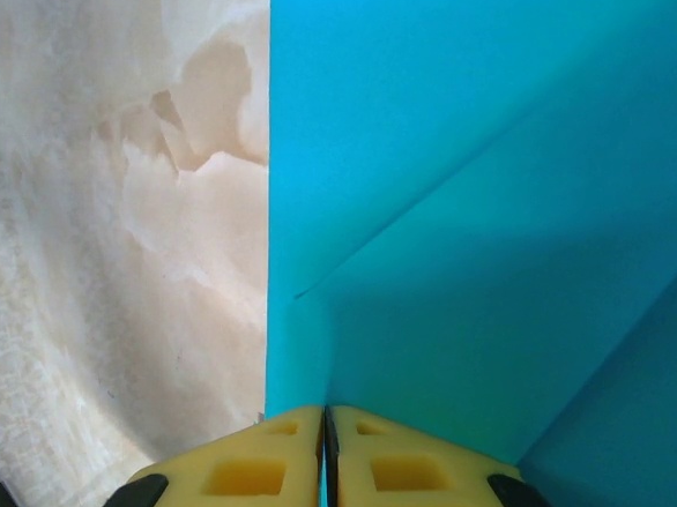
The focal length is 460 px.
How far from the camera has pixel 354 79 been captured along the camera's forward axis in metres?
0.075

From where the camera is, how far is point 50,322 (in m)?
0.212

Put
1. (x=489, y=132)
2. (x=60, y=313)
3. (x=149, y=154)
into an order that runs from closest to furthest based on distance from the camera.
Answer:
(x=489, y=132)
(x=149, y=154)
(x=60, y=313)

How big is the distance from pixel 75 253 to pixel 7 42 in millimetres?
91

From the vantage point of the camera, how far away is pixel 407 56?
68 mm

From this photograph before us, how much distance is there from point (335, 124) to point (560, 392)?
5.4 cm

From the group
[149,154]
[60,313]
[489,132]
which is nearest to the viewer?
[489,132]

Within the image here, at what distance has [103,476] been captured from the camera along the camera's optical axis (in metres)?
0.204

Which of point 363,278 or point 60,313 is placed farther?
point 60,313

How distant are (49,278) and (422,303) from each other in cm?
19.2

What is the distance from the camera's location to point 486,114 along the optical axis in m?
0.063

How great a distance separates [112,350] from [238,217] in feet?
0.326

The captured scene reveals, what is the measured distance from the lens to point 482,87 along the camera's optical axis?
0.062m

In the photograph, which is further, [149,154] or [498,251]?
[149,154]

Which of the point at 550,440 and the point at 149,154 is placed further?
the point at 149,154

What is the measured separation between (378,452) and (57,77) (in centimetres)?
16.2

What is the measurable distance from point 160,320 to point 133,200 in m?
0.037

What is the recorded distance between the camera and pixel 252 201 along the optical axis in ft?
0.323

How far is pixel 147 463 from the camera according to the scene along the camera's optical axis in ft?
0.545

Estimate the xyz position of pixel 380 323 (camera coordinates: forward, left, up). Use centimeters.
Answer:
(8.1, -0.7, -1.2)

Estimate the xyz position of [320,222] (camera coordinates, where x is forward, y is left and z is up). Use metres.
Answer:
(0.086, 0.003, 0.006)

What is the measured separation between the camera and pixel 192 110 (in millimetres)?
107

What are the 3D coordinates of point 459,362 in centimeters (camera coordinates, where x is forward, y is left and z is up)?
(7.2, -1.9, -1.7)
